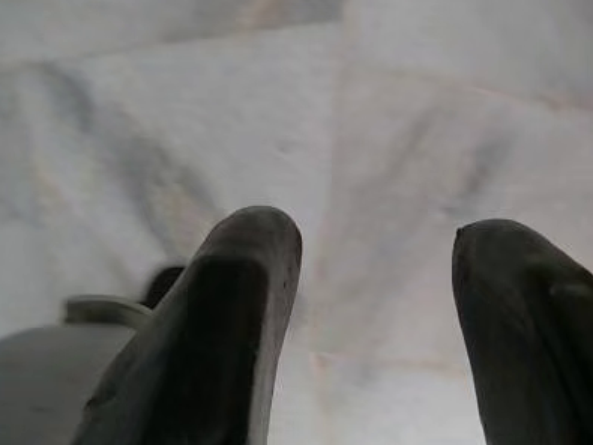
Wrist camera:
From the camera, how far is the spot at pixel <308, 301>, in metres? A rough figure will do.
Looks like 0.65 metres.
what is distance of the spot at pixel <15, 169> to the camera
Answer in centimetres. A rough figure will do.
64 centimetres.
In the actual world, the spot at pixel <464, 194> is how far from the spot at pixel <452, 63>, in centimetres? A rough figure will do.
Roughly 15 centimetres in a straight line.
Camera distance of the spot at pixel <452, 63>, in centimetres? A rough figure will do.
I'd estimate 67 centimetres.
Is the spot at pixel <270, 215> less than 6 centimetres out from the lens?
No.
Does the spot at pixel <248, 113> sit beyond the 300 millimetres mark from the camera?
Yes.
